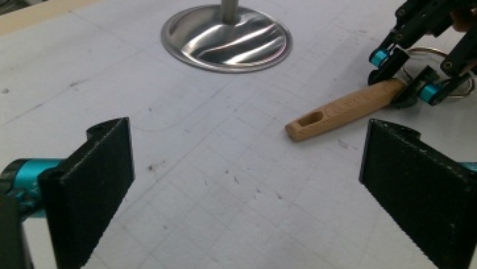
Of the handle at (x=359, y=103) and the shiny stand, the one in front from the camera's view is the handle.
In the real scene, the shiny stand at (x=225, y=38) and the handle at (x=359, y=103) are separated by 15.4 cm, point to point.
The true width of the handle at (x=359, y=103) is 2.0 cm.
